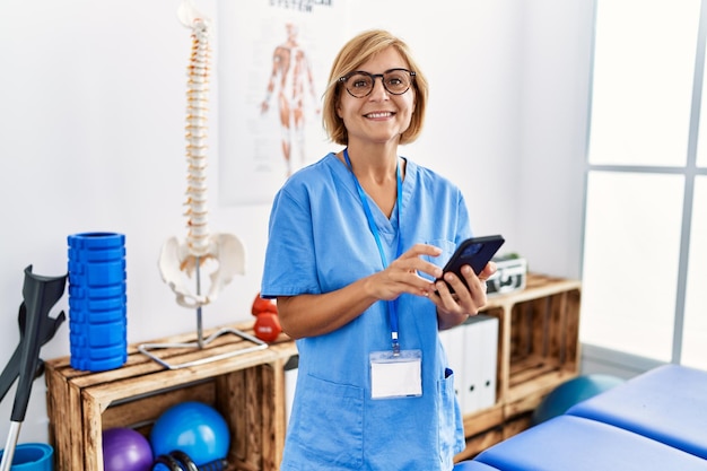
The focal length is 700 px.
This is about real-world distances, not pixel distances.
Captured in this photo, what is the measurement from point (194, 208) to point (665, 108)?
7.15 ft

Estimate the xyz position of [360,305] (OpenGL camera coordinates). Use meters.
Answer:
(0.01, -0.12, -1.25)

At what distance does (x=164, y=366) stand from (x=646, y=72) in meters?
2.48

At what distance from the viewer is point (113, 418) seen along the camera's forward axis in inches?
92.9

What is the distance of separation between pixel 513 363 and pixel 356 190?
96.1 inches

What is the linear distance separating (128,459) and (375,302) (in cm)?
126

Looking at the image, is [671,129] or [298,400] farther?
[671,129]

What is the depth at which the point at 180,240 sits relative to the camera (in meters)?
2.25

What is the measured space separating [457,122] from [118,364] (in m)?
1.98

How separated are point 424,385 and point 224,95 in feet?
4.98

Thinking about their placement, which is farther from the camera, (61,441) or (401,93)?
(61,441)

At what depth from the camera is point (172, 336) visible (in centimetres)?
248

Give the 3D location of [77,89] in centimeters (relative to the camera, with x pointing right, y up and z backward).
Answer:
(-86, 45, -218)

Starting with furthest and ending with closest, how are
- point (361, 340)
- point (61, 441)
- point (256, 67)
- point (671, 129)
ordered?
point (671, 129) → point (256, 67) → point (61, 441) → point (361, 340)

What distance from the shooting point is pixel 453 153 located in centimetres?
336

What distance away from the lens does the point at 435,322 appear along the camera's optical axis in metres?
1.37

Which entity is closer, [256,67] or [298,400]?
[298,400]

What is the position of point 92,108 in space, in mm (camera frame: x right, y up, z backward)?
(-828, 400, -2213)

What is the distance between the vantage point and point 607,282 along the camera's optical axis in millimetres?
3434

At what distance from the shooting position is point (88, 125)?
7.25 feet

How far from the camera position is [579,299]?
3.42 m

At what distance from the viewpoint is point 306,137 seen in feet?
9.06

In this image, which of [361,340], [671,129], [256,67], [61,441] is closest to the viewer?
[361,340]
